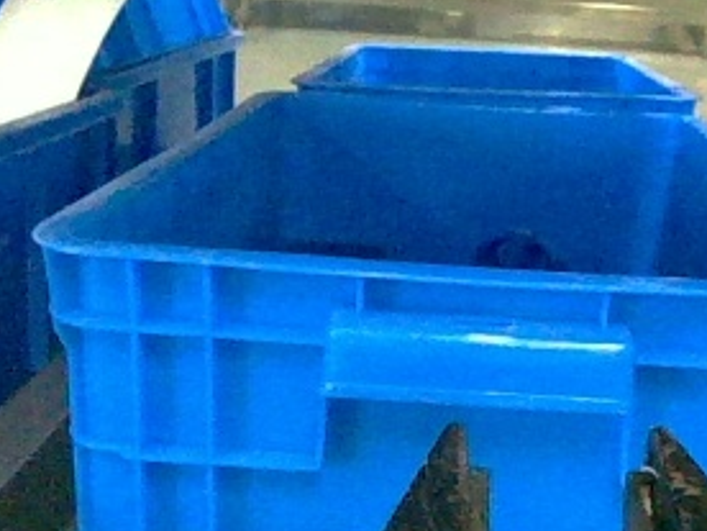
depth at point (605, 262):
78.6 cm
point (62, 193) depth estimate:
65.4 cm
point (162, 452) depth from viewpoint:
38.0 cm
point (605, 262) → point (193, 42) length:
45.2 cm
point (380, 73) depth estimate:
106.2 cm
